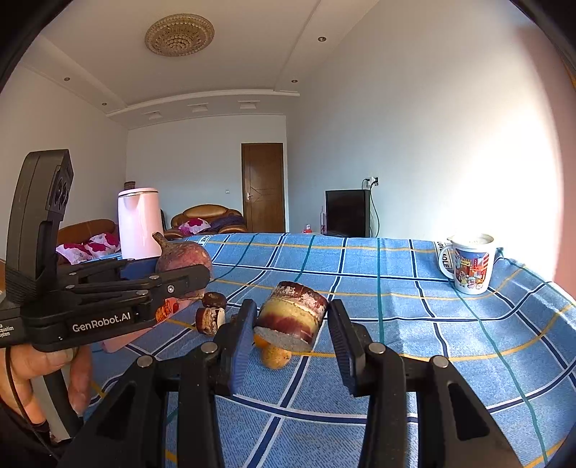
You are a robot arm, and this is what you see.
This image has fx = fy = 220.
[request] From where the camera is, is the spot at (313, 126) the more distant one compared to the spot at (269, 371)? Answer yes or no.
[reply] yes
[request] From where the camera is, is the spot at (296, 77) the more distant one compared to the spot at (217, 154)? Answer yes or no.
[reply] no
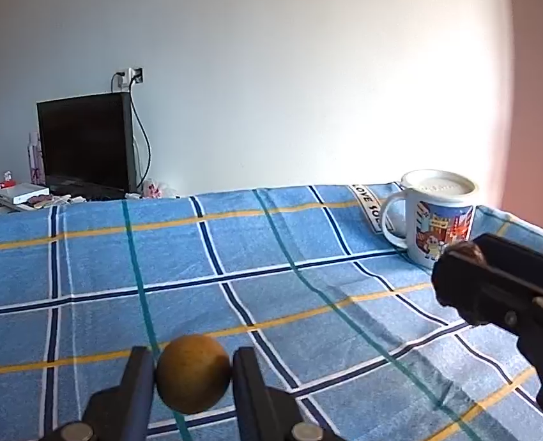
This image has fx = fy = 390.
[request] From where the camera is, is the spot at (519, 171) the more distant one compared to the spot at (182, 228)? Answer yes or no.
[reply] yes
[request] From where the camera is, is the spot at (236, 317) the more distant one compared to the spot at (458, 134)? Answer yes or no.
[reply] no
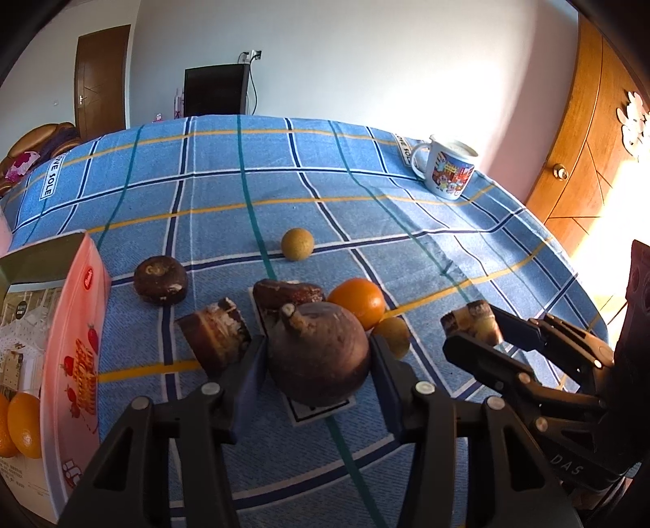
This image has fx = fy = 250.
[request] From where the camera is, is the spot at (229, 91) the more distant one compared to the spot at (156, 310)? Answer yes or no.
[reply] yes
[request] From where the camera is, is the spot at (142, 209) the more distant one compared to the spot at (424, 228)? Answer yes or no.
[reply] no
